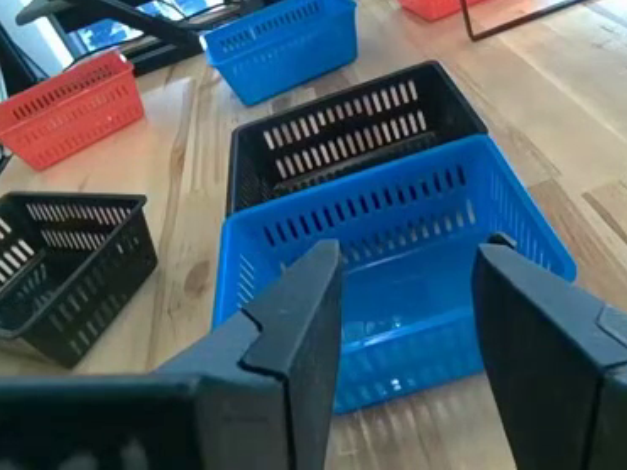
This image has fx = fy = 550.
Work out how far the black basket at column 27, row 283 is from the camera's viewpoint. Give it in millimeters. 395
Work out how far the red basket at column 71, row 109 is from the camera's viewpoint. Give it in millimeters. 564
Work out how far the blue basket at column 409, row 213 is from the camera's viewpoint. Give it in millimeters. 314
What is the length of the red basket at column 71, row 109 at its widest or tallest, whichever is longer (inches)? 5.6
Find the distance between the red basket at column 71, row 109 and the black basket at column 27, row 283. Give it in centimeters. 23.0
